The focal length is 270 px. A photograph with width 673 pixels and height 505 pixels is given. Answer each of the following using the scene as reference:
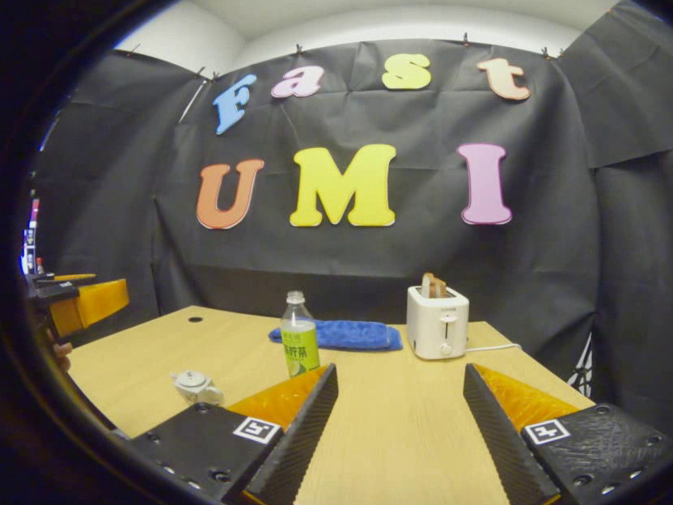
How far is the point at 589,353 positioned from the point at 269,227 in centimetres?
121.7

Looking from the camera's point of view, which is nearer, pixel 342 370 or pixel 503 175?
pixel 342 370

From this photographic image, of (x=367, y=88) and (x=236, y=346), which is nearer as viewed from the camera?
(x=236, y=346)

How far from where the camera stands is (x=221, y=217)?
3.405 feet

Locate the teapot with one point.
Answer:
(195,386)

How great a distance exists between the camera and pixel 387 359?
1.848ft

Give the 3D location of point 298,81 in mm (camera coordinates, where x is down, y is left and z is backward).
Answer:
(-889, 243, -964)

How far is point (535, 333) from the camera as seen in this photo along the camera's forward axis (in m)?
0.589

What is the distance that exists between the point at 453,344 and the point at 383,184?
581 mm

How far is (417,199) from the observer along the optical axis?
0.769 metres

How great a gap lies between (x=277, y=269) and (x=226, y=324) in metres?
0.293

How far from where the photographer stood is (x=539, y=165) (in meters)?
0.600

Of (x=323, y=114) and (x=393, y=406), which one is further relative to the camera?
(x=323, y=114)

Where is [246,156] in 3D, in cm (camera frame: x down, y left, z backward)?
(-45.9, 41.8, -102.3)

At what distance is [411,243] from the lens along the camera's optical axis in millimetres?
768

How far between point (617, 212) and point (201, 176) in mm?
1625

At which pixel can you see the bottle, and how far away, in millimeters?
(299, 345), 419 millimeters

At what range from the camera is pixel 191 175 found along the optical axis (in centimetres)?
113.0

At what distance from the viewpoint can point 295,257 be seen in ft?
2.932
